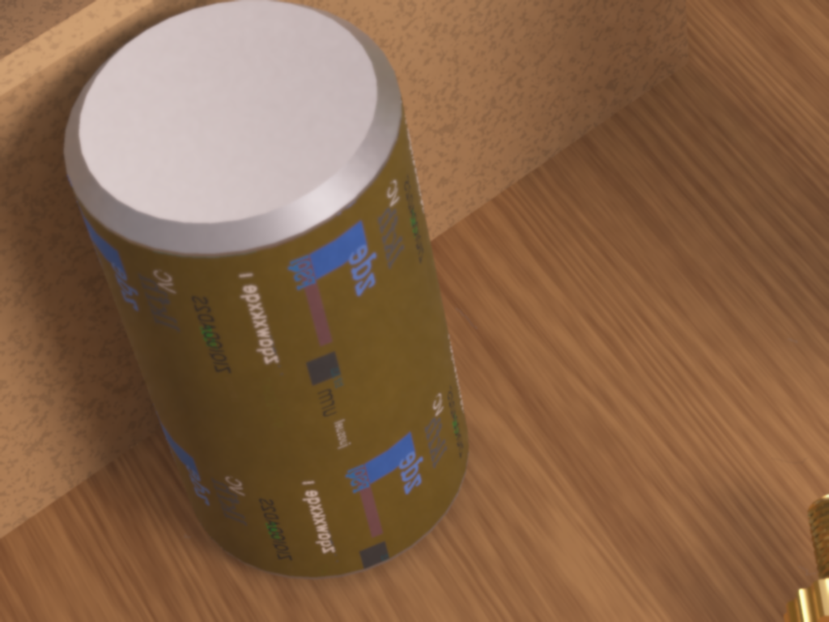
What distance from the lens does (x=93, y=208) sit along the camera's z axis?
0.437m

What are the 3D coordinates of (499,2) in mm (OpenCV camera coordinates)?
(20, -72, 539)

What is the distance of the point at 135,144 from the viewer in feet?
1.448

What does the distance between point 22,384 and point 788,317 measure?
0.588 ft

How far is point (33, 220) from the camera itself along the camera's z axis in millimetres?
484

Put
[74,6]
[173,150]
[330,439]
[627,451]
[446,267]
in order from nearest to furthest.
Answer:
[173,150] < [330,439] < [627,451] < [446,267] < [74,6]

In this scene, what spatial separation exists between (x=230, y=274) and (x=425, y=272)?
0.178ft

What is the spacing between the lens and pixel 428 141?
0.553 m

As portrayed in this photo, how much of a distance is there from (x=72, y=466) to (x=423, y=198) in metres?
0.106

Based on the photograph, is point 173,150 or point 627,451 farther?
point 627,451

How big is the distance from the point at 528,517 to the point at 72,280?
0.377 feet

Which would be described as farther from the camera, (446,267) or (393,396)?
(446,267)

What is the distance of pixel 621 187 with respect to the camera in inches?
22.83

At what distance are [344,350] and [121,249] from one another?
5.0 cm

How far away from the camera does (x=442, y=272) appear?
1.872ft

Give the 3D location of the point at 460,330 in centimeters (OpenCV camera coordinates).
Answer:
(1.1, 0.5, 55.9)

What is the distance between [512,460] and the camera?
0.533 meters

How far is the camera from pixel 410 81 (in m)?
0.535

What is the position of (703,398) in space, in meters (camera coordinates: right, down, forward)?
(0.067, 0.020, 0.537)

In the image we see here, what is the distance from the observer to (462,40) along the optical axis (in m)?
0.539

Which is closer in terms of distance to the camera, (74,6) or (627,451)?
(627,451)

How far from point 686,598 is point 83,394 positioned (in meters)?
0.143

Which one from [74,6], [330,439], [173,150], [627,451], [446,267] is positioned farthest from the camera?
[74,6]
